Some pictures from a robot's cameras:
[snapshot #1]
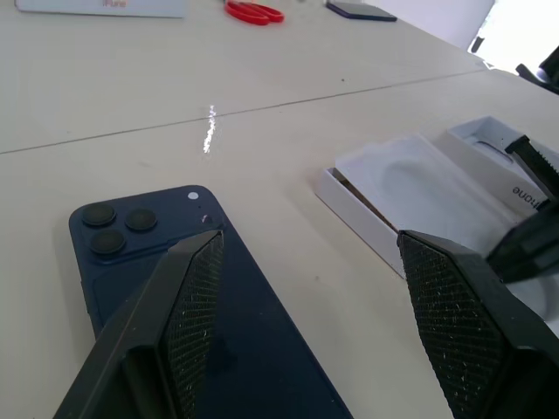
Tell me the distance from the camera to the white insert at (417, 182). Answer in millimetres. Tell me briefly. That's 247 mm.
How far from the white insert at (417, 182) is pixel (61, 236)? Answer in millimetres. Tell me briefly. My estimate is 224 mm.
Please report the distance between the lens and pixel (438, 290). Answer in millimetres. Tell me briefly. Depth: 80 mm.
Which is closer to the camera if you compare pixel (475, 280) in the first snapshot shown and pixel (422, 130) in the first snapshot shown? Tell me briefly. Pixel (475, 280) in the first snapshot shown.
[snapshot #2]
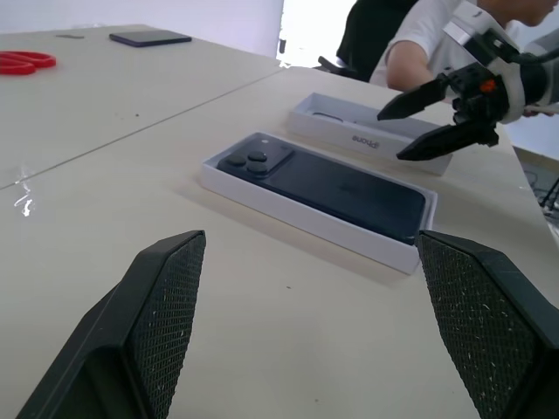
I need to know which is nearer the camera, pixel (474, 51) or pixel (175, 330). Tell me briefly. The closer one is pixel (175, 330).
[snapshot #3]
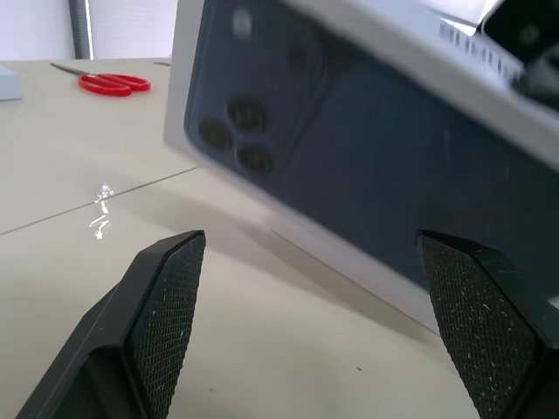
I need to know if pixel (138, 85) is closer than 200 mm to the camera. no
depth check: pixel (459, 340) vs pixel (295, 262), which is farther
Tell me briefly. The farther one is pixel (295, 262).
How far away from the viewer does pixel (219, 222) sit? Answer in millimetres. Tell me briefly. Its depth is about 263 mm.
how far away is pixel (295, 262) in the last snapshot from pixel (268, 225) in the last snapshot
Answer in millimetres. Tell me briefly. Just about 44 mm.
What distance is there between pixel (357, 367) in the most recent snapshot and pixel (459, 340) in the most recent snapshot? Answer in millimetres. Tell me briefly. Close to 105 mm.
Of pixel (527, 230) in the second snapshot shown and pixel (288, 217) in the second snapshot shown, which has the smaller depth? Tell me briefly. Looks like pixel (288, 217) in the second snapshot shown.
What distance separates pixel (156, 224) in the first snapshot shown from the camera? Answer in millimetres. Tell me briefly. I'd estimate 178 mm.
